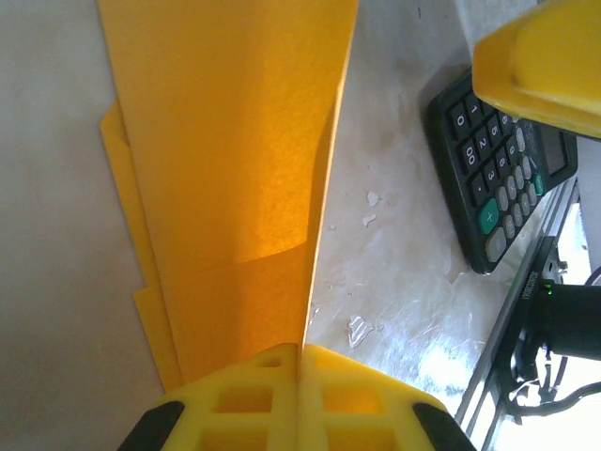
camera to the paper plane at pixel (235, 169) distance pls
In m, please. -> 0.108 m
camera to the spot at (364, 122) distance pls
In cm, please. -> 16.4 cm
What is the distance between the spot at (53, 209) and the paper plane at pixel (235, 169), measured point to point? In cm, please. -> 4.7 cm
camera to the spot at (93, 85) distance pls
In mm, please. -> 87 mm
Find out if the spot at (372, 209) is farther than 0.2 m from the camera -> no
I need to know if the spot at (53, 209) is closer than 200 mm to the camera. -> yes
